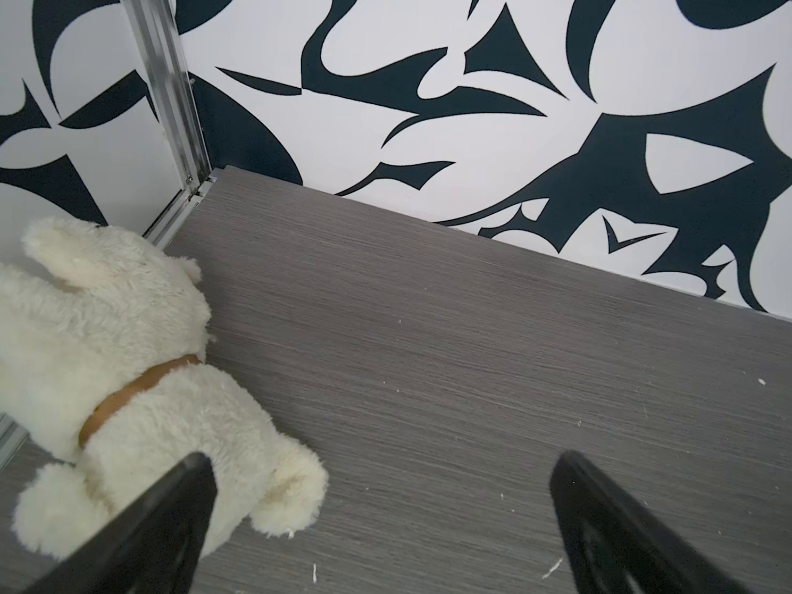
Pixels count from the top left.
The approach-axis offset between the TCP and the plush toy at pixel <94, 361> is 112 millimeters.
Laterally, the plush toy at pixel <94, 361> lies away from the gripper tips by 174 millimeters to the left.
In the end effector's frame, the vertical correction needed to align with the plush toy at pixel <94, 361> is 58 millimeters down.
